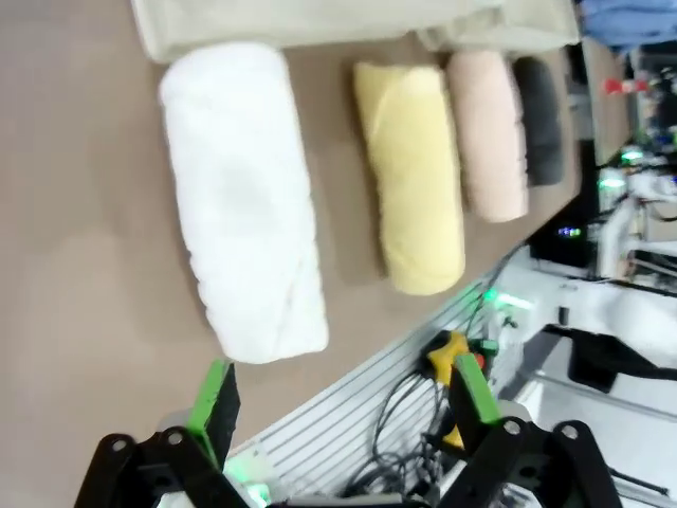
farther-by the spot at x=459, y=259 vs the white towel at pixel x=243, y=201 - 141 mm
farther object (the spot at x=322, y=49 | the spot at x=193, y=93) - the spot at x=322, y=49
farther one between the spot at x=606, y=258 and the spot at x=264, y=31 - the spot at x=606, y=258
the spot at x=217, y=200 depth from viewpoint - 214 mm
